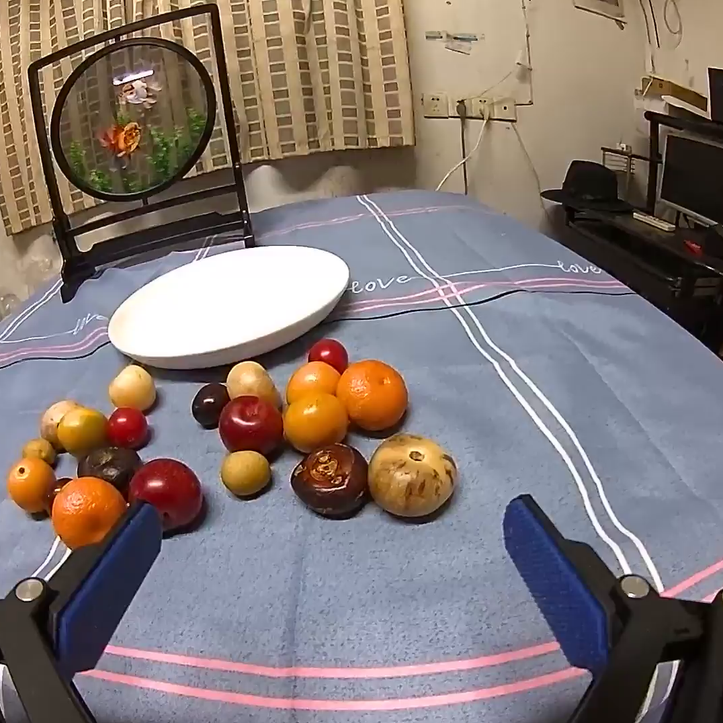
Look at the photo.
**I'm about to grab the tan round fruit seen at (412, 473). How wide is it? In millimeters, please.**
44 millimeters

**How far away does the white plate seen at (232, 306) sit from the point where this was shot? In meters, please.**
0.438 meters

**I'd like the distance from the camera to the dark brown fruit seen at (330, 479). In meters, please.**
0.209 meters

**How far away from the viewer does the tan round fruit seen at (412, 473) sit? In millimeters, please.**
191 millimeters

